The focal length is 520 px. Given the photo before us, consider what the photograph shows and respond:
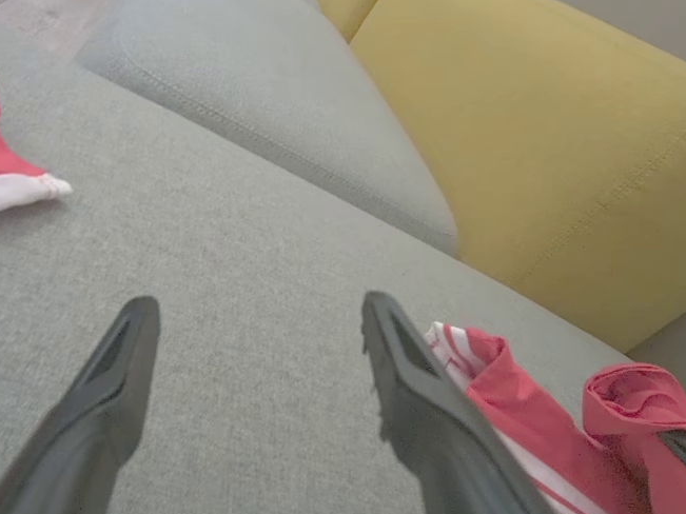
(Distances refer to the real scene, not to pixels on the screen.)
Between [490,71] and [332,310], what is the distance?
31.32 inches

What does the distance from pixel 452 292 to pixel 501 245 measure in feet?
1.22

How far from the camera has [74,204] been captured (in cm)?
23.2

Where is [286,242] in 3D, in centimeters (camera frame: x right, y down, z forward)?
(-3.7, -0.9, 32.9)

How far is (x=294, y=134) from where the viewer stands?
623 mm

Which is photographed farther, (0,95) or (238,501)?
(0,95)

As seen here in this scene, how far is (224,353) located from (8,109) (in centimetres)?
18.5

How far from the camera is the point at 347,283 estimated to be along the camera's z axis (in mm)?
337

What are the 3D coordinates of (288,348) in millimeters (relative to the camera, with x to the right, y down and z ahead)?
(-27, 45, 253)

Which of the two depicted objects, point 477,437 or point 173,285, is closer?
point 477,437

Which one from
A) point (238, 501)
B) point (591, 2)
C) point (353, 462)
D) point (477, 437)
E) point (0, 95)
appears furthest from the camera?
point (591, 2)

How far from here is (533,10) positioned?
3.217 feet

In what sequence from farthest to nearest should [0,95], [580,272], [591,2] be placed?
[591,2] → [580,272] → [0,95]

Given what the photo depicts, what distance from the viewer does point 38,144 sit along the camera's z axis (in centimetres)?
25.0

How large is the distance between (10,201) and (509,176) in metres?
0.74

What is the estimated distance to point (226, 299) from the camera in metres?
0.25

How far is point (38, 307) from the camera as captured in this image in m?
0.18

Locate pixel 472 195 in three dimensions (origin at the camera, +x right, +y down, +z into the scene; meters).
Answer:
(0.202, -0.098, 0.866)

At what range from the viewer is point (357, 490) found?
0.719ft

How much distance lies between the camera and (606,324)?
819 mm

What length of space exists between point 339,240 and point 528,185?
48.8 centimetres

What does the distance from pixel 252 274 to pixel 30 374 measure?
13.5 cm

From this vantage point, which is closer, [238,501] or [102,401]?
[102,401]
